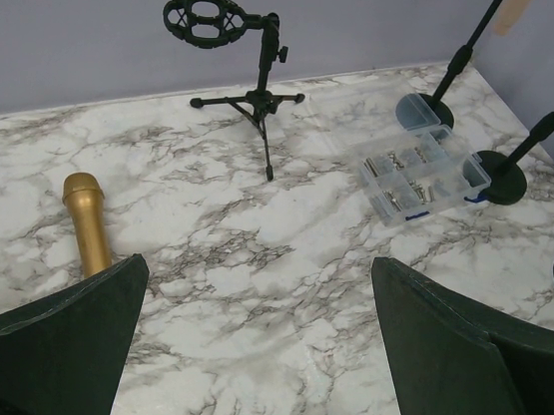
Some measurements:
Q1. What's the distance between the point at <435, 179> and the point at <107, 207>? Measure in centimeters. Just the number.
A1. 51.4

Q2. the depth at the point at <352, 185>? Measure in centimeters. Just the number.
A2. 62.1

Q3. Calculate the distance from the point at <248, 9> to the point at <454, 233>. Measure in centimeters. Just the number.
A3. 46.6

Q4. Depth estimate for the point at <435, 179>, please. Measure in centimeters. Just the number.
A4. 65.3

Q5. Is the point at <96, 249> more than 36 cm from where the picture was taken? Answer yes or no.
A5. Yes.

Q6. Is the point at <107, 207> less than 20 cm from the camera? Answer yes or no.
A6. No.

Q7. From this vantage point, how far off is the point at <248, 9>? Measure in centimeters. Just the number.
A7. 59.4

